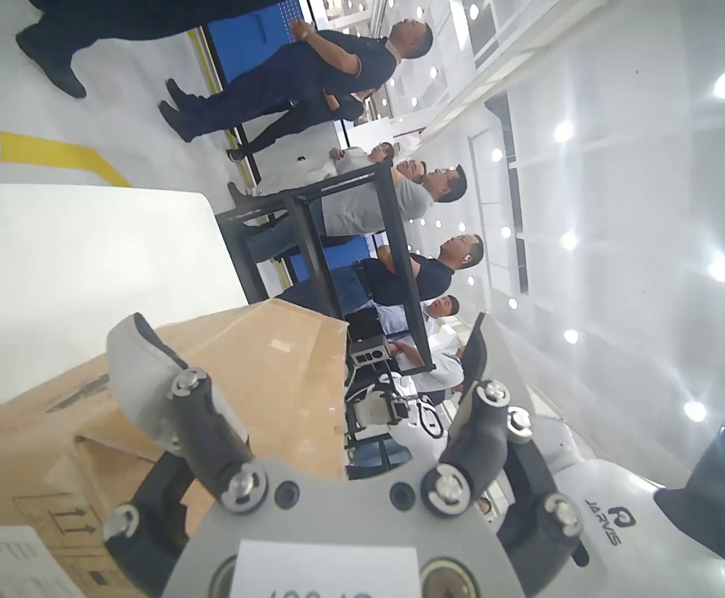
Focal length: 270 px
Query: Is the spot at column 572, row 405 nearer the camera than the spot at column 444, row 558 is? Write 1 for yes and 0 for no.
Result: 0
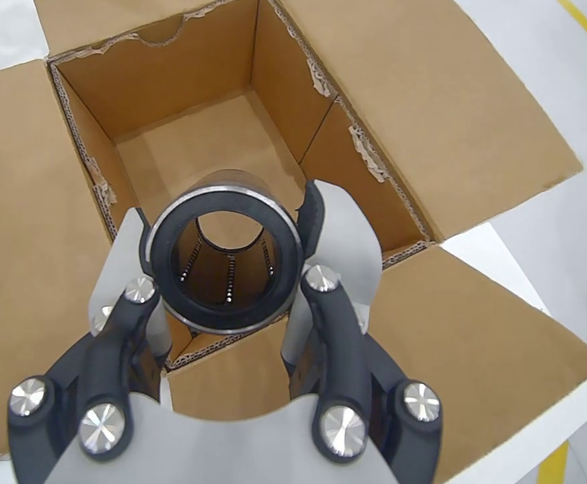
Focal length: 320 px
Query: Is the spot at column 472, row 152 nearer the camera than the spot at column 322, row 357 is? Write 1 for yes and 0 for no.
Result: 0
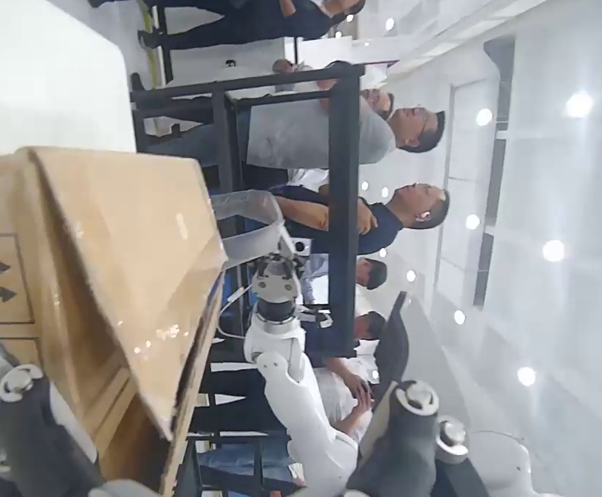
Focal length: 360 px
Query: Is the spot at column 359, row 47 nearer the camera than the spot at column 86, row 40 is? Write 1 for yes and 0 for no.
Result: 0
